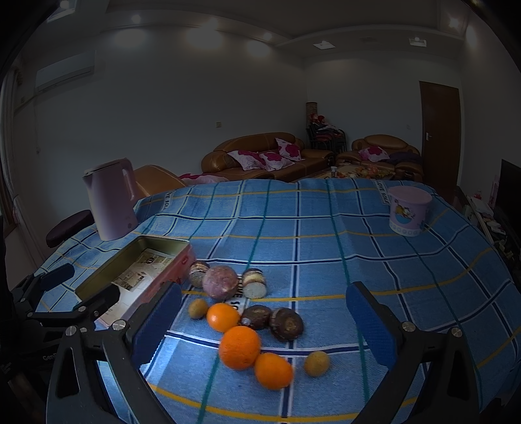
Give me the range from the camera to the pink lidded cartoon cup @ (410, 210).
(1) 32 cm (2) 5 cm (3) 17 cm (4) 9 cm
(1) 32 cm
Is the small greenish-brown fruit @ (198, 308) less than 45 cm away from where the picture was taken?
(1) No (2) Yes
(2) Yes
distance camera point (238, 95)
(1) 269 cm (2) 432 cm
(1) 269 cm
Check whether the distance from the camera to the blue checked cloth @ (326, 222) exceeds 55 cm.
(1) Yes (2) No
(2) No
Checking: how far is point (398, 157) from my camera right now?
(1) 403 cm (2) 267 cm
(2) 267 cm
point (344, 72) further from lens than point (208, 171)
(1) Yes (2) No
(1) Yes
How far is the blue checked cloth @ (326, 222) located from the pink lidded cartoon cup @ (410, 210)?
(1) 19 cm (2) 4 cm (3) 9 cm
(1) 19 cm
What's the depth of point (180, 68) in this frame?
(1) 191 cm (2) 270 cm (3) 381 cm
(1) 191 cm
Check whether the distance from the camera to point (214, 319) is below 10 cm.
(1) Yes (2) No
(2) No
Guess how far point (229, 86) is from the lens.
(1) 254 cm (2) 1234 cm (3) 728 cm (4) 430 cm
(1) 254 cm
